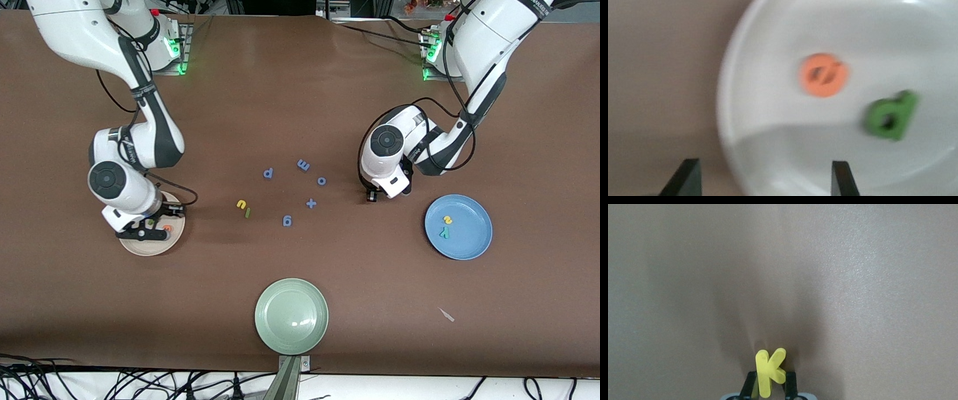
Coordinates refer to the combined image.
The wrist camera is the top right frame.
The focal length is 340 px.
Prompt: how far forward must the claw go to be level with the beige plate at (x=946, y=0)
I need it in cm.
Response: Roughly 4.2cm.

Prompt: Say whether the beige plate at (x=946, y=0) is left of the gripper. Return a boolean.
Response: False

